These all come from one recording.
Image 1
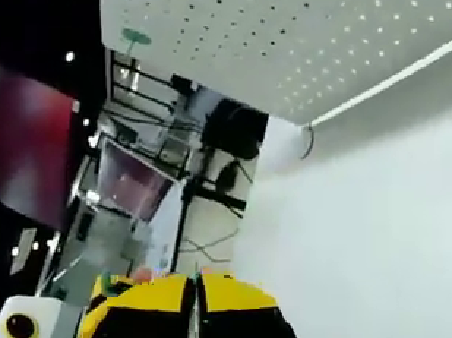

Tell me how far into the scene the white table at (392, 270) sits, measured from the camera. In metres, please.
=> 0.253 m
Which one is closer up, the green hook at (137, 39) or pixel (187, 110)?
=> the green hook at (137, 39)
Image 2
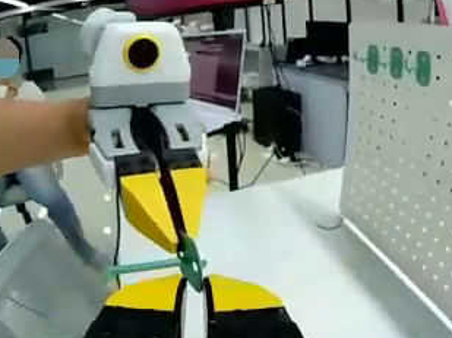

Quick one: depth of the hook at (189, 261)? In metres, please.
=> 0.136 m
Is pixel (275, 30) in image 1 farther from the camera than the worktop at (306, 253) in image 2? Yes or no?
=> no
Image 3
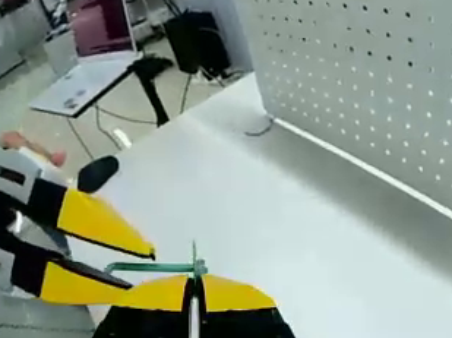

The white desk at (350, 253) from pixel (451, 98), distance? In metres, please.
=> 0.201 m
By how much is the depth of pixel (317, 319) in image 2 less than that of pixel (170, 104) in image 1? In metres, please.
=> 5.231 m
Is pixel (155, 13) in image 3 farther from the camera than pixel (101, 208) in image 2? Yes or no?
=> yes
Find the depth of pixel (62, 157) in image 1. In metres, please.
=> 0.718 m
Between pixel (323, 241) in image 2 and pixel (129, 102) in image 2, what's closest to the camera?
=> pixel (129, 102) in image 2
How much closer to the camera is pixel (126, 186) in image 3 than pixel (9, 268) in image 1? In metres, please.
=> 3.643 m
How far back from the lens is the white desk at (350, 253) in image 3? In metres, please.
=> 0.332 m
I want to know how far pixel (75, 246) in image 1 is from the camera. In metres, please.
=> 5.559 m
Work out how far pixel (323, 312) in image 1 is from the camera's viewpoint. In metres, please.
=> 0.318 m
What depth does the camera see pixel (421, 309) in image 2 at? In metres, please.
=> 0.356 m
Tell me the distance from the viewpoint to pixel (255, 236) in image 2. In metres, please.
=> 0.566 m
